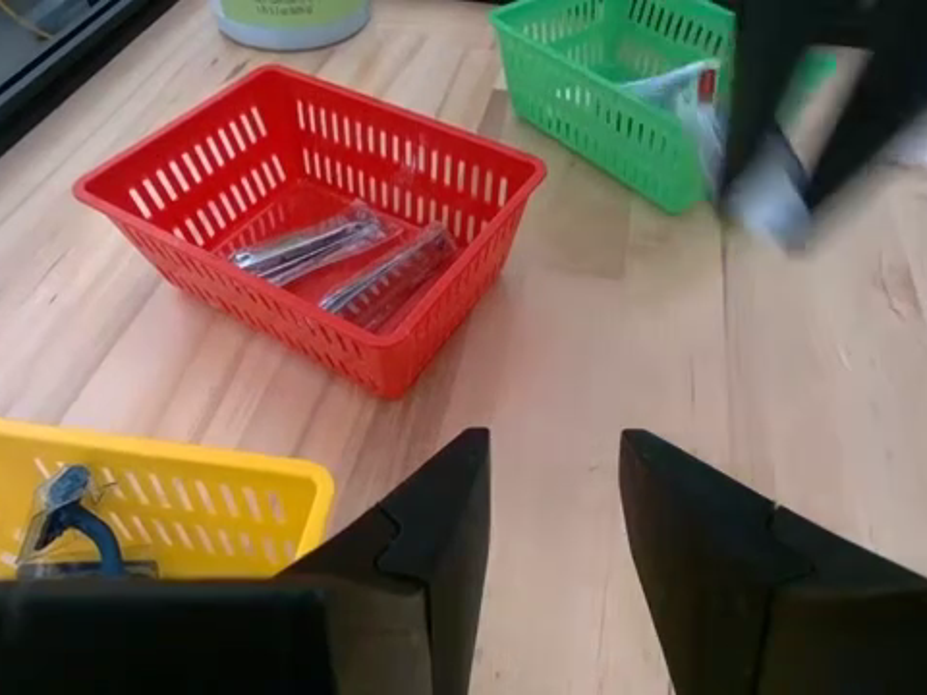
You're trying to reach the yellow bin near x=215, y=512. Move left or right? left
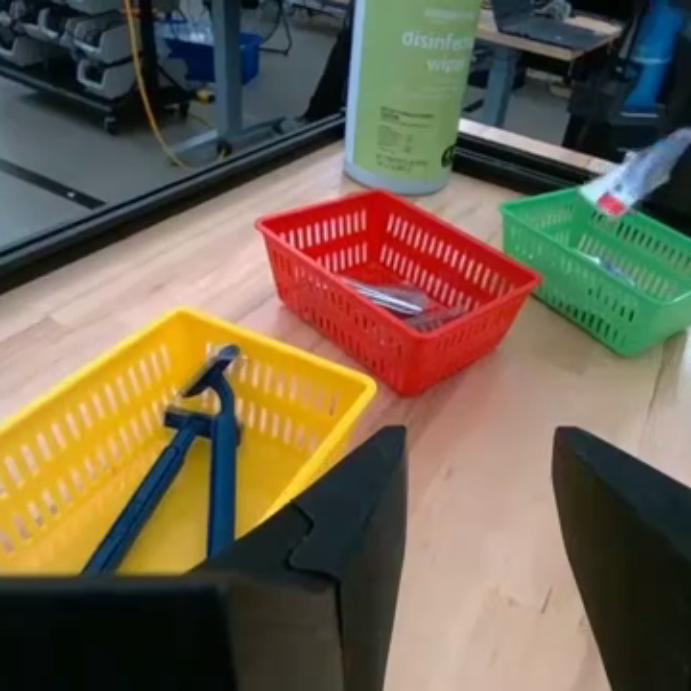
You're trying to reach the red bin near x=365, y=238. Move left or right? left
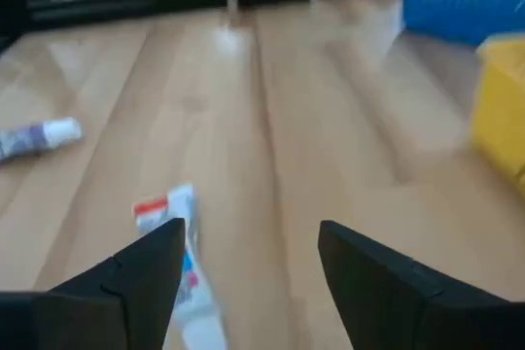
You're trying to reach the blue bin near x=461, y=20. Move left or right? right
